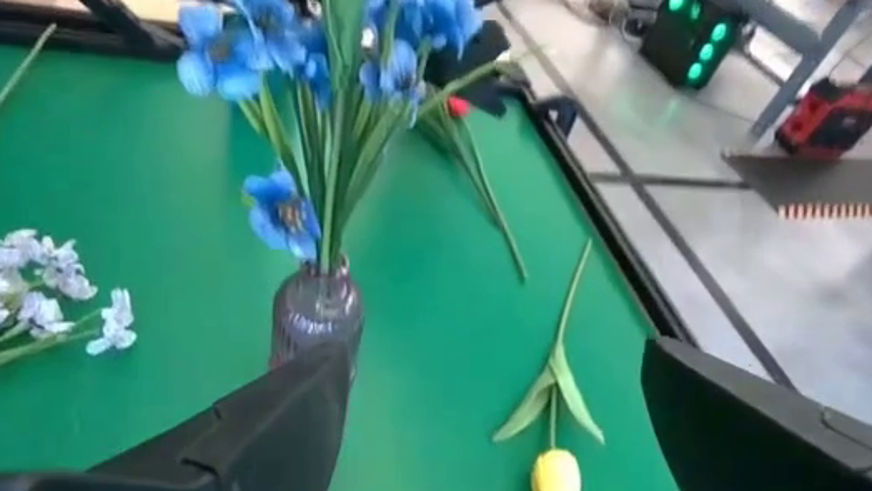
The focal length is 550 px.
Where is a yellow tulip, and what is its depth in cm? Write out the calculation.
Position in the image: (554, 471)
Opposite edges: (531, 486), (579, 486)
Apparent size = 579 − 531 = 48 px
Real size ≈ 3.3 cm
Depth = focal length × real size ÷ apparent size = 550 × 3.3 ÷ 48 = 37.8 cm
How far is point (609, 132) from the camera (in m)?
2.665
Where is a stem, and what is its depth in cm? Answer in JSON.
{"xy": [22, 69], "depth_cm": 56.3}
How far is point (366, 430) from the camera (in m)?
0.400
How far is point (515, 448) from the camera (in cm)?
41.7
